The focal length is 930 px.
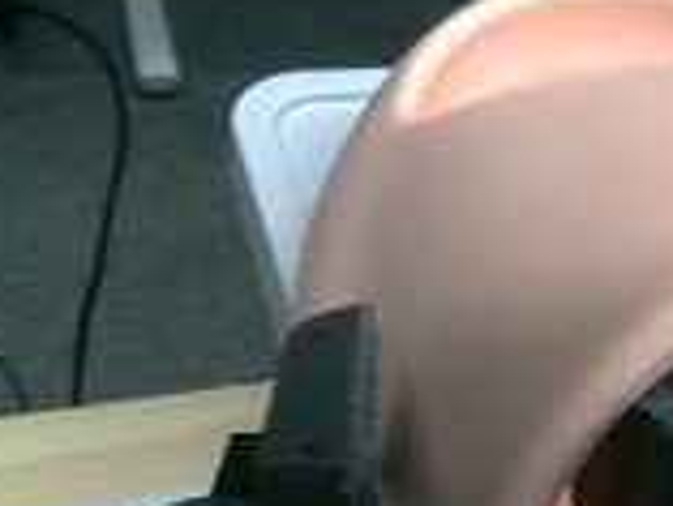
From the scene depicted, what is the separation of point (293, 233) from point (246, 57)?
5.293ft

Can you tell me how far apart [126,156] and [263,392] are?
1172mm

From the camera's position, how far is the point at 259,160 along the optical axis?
0.20m

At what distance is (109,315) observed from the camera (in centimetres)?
127.2

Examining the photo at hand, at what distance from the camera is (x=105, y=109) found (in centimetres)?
158.1

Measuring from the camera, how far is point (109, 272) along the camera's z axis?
1327 millimetres

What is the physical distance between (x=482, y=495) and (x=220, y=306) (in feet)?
4.05

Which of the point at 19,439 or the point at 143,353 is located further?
the point at 143,353

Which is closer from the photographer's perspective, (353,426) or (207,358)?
(353,426)

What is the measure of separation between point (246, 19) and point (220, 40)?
98mm

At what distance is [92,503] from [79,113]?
1.31 metres

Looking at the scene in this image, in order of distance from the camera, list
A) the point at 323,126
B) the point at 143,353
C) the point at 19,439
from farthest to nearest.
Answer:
the point at 143,353 → the point at 19,439 → the point at 323,126

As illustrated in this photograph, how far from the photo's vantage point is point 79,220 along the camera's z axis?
4.560ft

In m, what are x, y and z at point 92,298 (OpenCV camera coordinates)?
(-0.329, 0.063, 1.287)

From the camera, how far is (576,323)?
0.270 feet

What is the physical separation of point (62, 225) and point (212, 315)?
10.56 inches

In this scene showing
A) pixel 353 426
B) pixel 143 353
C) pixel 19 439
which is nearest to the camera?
pixel 353 426

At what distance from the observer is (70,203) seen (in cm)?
141.2

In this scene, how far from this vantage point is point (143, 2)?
1.76m

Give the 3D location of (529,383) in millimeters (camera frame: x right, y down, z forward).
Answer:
(18, 12, 85)

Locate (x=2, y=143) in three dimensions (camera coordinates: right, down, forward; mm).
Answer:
(-513, -166, 1487)

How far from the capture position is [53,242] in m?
1.35
